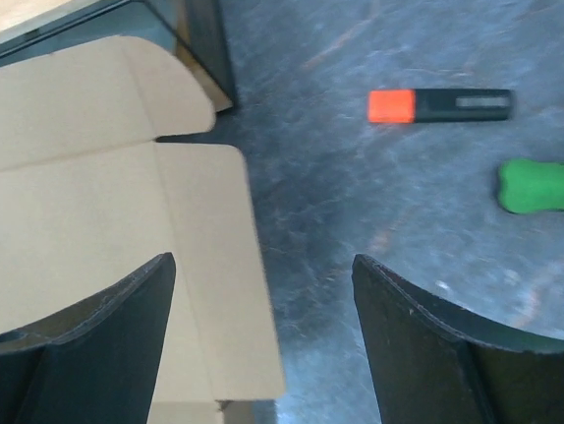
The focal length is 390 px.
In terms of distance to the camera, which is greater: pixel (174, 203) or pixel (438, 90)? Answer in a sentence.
Pixel (438, 90), it's more distant.

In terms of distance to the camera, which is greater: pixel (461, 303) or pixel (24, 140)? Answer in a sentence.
Pixel (461, 303), it's more distant.

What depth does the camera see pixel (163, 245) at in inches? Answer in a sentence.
That's 9 inches.

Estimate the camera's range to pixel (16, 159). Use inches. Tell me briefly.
10 inches or so.

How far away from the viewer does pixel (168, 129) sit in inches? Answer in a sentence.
I'd say 8 inches.

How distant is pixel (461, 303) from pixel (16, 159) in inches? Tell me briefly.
Somewhere around 13 inches.

